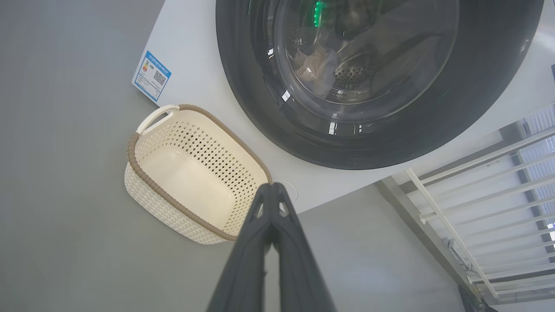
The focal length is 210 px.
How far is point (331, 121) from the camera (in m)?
0.426
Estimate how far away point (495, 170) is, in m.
1.082
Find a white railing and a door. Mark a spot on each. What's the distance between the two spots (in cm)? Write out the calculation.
White railing: pixel (442, 218), depth ~ 132.1 cm
Door: pixel (477, 86), depth ~ 30.5 cm
Offset across the image ~ 91.8 cm
Depth offset = 132.1 - 30.5 = 101.6 cm
Distance = sqrt(offset across the image**2 + depth offset**2) = sqrt(91.8**2 + 101.6**2) = 136.9 cm
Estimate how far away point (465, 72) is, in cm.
30.9
